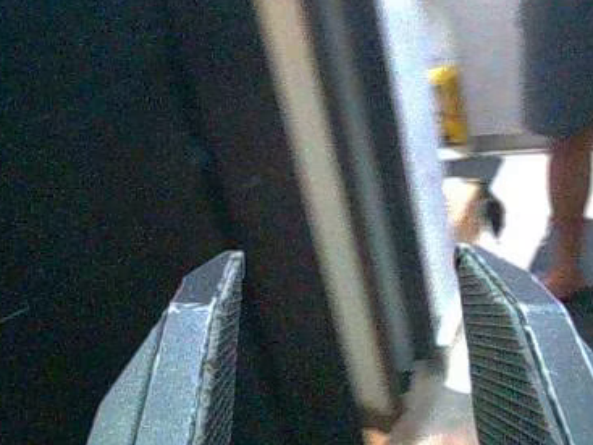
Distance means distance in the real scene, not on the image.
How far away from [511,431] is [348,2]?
40.55 inches

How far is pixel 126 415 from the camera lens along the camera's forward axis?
75 mm

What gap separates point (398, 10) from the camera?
45.35 inches

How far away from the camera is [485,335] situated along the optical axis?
9.8 cm

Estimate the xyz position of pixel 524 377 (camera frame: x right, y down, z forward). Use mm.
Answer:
(27, 19, 82)

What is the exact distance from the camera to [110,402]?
0.08 m

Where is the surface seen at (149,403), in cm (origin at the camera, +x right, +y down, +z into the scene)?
(-1.7, 2.1, 7.5)

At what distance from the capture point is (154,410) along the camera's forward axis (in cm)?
7.5

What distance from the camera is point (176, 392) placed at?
7.7 cm

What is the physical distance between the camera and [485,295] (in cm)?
9.8

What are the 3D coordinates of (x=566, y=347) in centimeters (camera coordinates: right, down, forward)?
(3.3, 1.5, 8.2)

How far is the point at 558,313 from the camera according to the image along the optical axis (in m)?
0.09

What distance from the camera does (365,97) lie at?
1.10m
